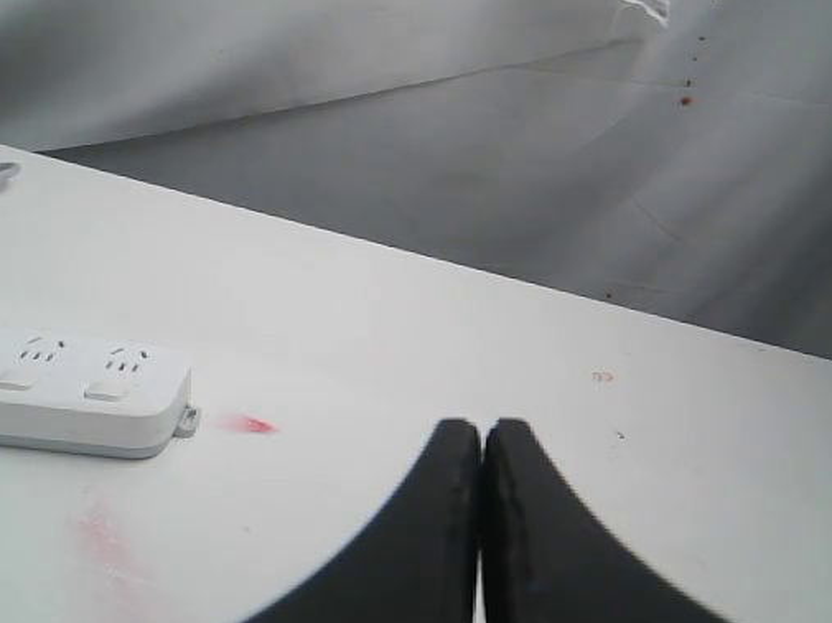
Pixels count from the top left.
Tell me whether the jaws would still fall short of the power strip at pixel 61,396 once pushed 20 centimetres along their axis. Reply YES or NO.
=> YES
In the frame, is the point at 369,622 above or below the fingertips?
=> below
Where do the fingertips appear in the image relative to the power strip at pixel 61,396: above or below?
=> below
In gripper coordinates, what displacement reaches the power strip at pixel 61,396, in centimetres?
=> 19.8 centimetres to the left, then 11.3 centimetres down, then 25.8 centimetres forward
